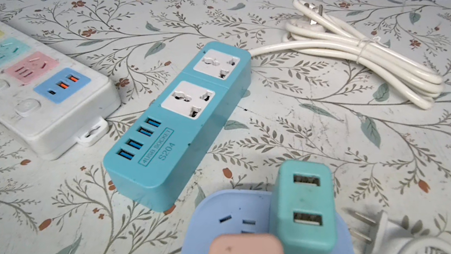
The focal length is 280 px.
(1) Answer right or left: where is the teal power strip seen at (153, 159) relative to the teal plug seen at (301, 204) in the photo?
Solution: left
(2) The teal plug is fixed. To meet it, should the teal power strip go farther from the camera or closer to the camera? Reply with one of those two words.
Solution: closer
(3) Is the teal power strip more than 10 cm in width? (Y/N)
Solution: N
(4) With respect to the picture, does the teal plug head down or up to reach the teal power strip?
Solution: up
